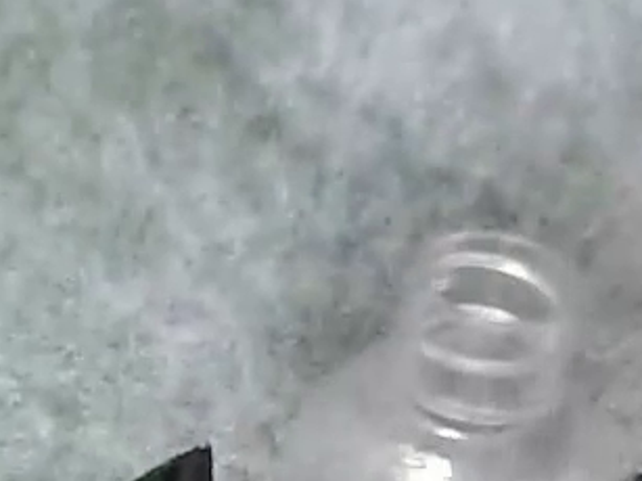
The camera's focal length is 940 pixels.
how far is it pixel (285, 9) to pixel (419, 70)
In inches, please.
0.7 inches.
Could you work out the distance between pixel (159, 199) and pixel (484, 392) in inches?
1.9 inches.
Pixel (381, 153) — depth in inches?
4.6 inches.
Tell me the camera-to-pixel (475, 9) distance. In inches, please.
4.2 inches.
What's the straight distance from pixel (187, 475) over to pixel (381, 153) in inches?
1.9 inches.
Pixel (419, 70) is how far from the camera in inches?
4.4 inches.
